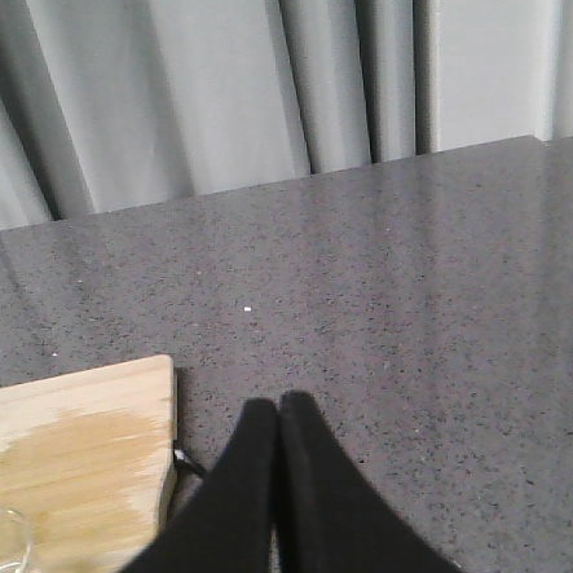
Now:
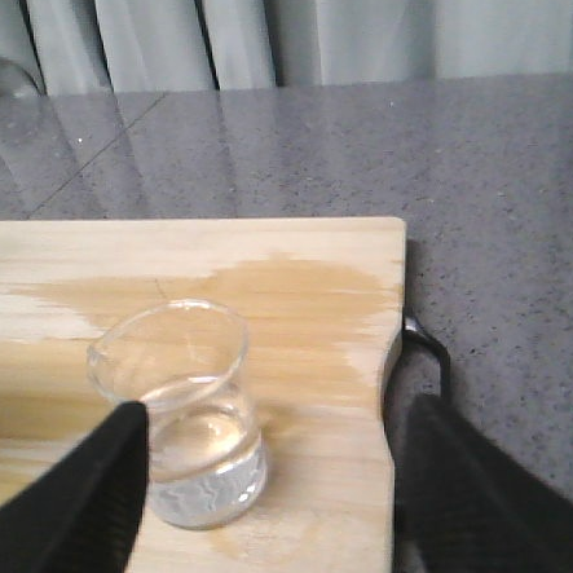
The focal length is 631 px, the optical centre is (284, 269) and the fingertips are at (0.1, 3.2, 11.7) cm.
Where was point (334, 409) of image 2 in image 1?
[122, 552]
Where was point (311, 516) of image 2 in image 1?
out of view
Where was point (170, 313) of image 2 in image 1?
out of view
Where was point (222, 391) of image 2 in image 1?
out of view
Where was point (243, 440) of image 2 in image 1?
out of view
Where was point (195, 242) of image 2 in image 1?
out of view
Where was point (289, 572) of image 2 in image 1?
out of view
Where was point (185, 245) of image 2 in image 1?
out of view
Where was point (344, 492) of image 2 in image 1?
out of view
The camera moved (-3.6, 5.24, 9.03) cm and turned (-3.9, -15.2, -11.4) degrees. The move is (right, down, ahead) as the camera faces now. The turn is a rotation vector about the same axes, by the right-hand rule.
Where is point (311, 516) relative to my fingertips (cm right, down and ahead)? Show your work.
Same point in image 1: out of view, so can't triangulate
Depth ≈ 20.3 cm
Right of the camera = (x - centre x) · depth / focal length = (311 - 284) · 20.3 / 631 = 0.9 cm
Down from the camera = (y - centre y) · depth / focal length = (516 - 269) · 20.3 / 631 = 7.9 cm
Offset = (right, down, depth) - fingertips = (0.9, 7.9, 20.3) - (0.1, 3.2, 11.7) = (0.8, 4.7, 8.6) cm
Between the fingers? no
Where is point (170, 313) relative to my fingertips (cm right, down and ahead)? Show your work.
Same point in image 1: out of view, so can't triangulate
Depth ≈ 20.8 cm
Right of the camera = (x - centre x) · depth / focal length = (170 - 284) · 20.8 / 631 = -3.8 cm
Down from the camera = (y - centre y) · depth / focal length = (313 - 269) · 20.8 / 631 = 1.5 cm
Offset = (right, down, depth) - fingertips = (-3.8, 1.5, 20.8) - (0.1, 3.2, 11.7) = (-3.9, -1.7, 9.1) cm
Between the fingers? no
